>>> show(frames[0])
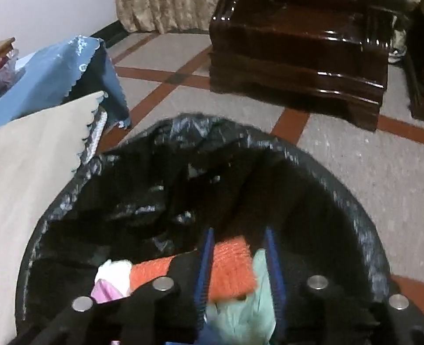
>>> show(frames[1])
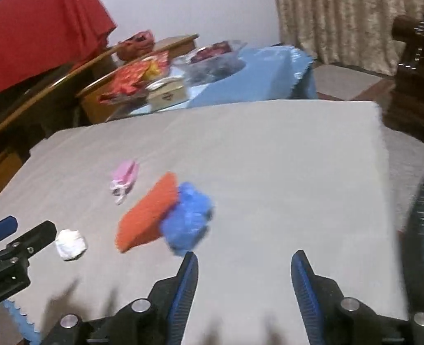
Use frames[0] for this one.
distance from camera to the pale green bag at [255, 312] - 250mm
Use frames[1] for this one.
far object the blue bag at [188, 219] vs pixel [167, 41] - pixel [167, 41]
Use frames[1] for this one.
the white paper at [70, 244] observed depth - 362mm
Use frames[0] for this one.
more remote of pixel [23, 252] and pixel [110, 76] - pixel [110, 76]
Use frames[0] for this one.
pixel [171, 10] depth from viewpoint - 1963mm
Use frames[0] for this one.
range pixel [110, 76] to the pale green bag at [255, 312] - 1077mm
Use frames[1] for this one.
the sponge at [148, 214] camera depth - 336mm
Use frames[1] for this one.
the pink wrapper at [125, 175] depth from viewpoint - 473mm
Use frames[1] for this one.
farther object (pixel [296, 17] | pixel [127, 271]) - pixel [296, 17]
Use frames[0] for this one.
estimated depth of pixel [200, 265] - 95mm
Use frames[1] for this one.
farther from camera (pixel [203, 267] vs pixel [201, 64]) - pixel [201, 64]
